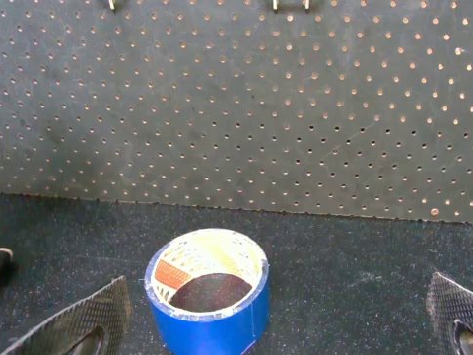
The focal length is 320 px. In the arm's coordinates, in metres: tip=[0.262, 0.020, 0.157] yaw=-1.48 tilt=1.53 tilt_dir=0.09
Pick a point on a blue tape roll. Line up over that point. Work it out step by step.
Blue tape roll: at (208, 290)
Where the gripper would land: below the picture
Offset right in the picture ≈ -0.063 m
Offset up in the picture ≈ 0.124 m
Picture right, in the arm's axes = (cos(yaw), sin(yaw)) = (cos(-1.48), sin(-1.48)) = (0.091, -0.996)
Picture up, in the arm's axes = (-sin(yaw), cos(yaw)) = (0.996, 0.091)
Move = offset right * picture right + offset up * picture up = -0.063 * (0.091, -0.996) + 0.124 * (0.996, 0.091) = (0.118, 0.074) m
Goal = tip + move = (0.262, 0.020) + (0.118, 0.074) = (0.380, 0.094) m
Distance to move = sqrt(0.118^2 + 0.074^2) = 0.139 m
Lined up already (within 0.02 m)? 0.139 >= 0.02, so no
